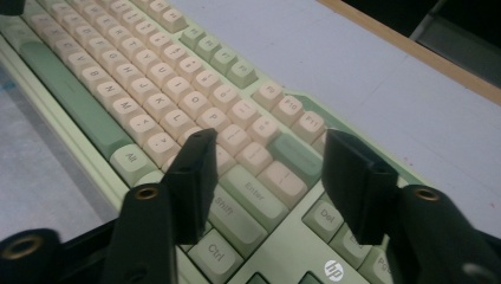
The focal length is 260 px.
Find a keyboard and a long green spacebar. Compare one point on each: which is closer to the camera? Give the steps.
Keyboard: at (131, 79), depth ≈ 18.1 cm
Long green spacebar: at (109, 137), depth ≈ 15.0 cm
Comparison: 15.0 < 18.1
Answer: long green spacebar
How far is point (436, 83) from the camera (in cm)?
31.2
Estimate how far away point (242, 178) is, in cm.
14.8
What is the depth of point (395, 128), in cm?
24.9
